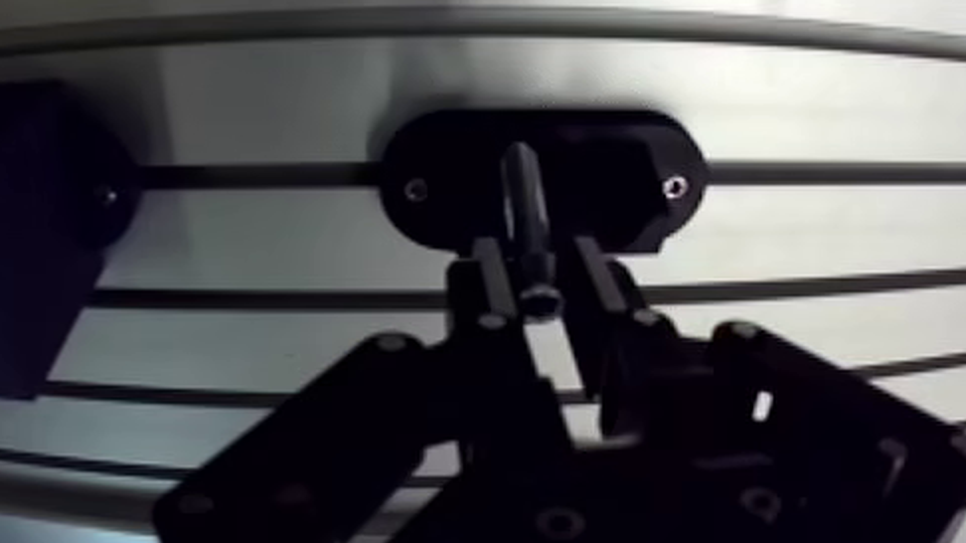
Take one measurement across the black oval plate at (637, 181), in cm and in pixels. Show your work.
Actual span ≈ 10.5 cm
Edges: (378, 181), (710, 181)
Span in pixels = 710 - 378 = 332 px
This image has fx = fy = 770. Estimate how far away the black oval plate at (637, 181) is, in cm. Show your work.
Distance from the camera = focal length * actual span / span in pixels = 770 * 10.5 / 332 = 24.4 cm
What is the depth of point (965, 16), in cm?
20.7
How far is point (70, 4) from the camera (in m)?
0.214
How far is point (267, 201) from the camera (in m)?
0.248
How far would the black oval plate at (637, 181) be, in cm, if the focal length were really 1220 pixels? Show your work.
Distance from the camera = focal length * actual span / span in pixels = 1220 * 10.5 / 332 = 38.6 cm
